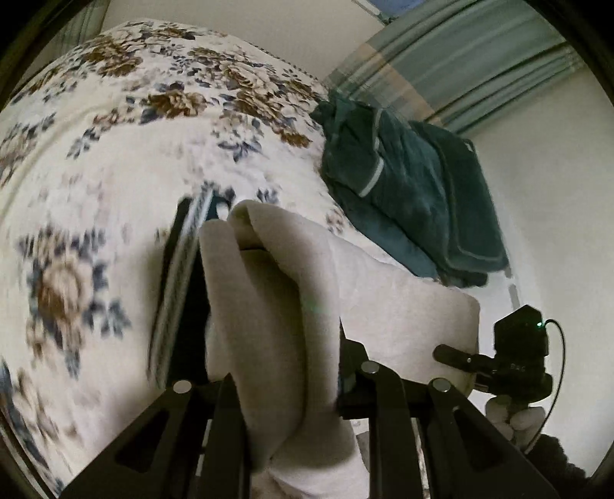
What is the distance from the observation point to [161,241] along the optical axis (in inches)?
11.74

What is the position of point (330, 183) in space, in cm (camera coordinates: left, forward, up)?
(-5.7, 58.0, 19.4)

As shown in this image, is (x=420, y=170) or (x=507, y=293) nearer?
(x=420, y=170)

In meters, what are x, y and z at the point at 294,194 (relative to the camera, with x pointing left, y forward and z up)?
(0.030, 0.502, 0.141)

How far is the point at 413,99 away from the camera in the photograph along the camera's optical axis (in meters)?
0.974

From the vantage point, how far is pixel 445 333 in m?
0.219

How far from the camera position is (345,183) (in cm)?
55.4

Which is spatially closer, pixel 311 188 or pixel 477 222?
pixel 311 188

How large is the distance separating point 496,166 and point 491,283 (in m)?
0.658

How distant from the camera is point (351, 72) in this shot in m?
0.858

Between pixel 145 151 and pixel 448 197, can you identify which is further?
pixel 448 197

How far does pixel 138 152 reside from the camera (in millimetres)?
301

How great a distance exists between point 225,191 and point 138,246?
18.7 centimetres

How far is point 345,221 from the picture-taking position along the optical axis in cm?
58.3

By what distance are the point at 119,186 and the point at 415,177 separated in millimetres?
686

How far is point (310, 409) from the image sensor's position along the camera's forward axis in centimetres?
7.3

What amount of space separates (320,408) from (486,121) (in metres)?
1.651

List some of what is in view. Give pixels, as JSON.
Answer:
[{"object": "striped curtain", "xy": [461, 68]}, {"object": "floral bedspread", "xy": [115, 154]}, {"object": "small beige-grey garment", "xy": [269, 308]}, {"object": "white wall", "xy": [555, 211]}]
